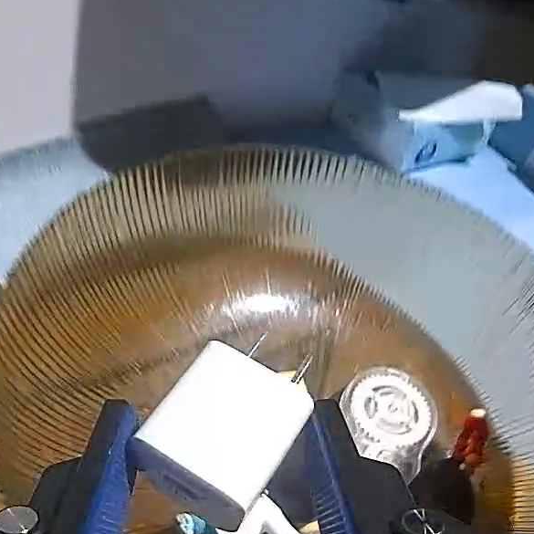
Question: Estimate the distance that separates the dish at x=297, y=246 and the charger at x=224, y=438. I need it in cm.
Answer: 22.1 centimeters

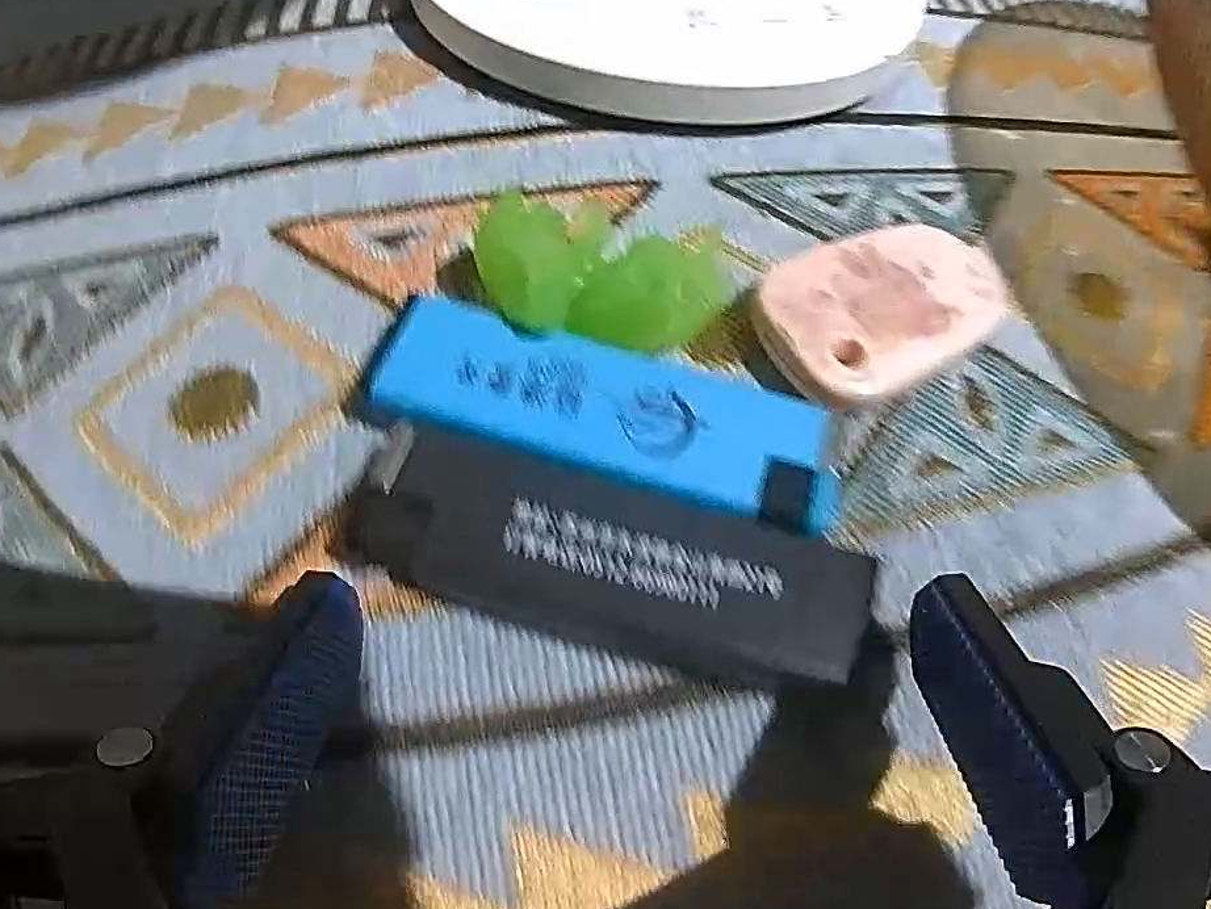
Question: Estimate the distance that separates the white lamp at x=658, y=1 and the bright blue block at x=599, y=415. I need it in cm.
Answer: 12.1 centimeters

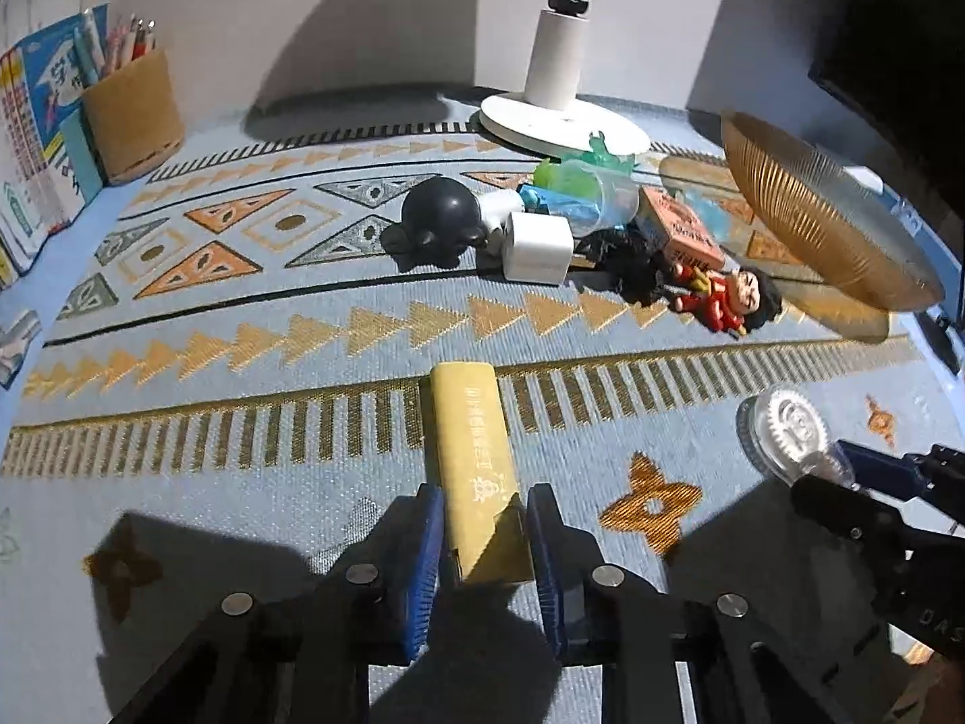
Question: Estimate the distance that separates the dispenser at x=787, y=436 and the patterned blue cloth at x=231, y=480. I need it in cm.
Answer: 22.5 centimeters

